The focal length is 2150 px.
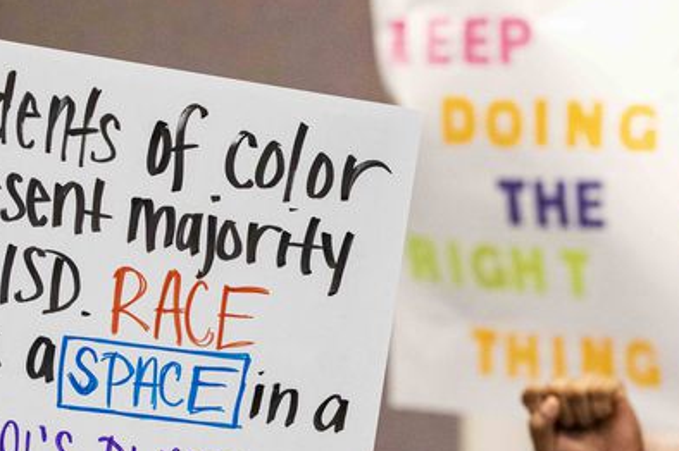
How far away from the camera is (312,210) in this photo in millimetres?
2221

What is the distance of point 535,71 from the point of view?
3852 mm

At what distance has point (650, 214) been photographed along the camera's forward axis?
377cm

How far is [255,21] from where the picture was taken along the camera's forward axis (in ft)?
20.7

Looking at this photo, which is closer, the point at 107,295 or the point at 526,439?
the point at 107,295

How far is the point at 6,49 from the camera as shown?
2.26 m

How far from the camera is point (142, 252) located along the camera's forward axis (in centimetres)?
225

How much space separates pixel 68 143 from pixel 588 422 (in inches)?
32.5

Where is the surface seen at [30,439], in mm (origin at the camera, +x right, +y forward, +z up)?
(-317, 2235, -221)

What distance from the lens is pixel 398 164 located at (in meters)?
2.21

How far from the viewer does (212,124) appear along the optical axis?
224 cm

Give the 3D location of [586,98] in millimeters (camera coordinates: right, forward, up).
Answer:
(441, 3838, 227)

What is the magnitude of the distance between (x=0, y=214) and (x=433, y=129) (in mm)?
1714

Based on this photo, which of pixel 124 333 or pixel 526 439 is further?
pixel 526 439

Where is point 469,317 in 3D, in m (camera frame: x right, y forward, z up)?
(0.23, 3.83, -0.16)

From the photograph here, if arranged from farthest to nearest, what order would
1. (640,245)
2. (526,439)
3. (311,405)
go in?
(526,439) → (640,245) → (311,405)

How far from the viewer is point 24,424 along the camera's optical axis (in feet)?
7.34

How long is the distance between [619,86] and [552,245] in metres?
0.31

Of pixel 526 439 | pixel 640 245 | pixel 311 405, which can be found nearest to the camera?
pixel 311 405

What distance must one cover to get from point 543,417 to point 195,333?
655 millimetres

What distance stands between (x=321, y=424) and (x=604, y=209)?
1682mm

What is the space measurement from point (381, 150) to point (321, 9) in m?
4.14

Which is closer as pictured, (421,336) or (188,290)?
(188,290)
